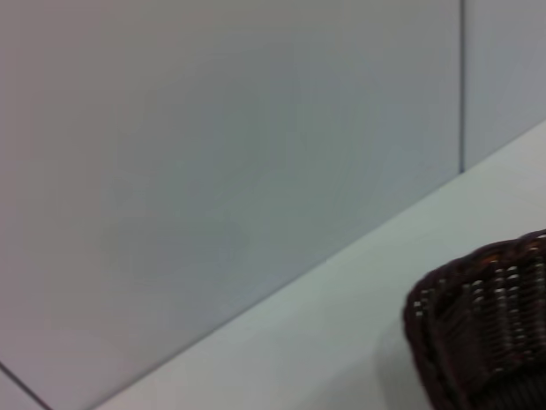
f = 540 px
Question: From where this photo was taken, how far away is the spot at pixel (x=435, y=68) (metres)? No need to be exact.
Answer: About 0.47 m.

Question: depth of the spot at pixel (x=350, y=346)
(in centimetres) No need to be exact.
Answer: About 48 cm.

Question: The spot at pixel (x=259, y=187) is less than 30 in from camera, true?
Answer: Yes.

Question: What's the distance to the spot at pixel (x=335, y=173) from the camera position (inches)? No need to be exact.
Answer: About 19 in.

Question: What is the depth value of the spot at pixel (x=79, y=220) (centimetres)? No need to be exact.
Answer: About 35 cm.

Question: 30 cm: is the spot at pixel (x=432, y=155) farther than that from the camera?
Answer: Yes.

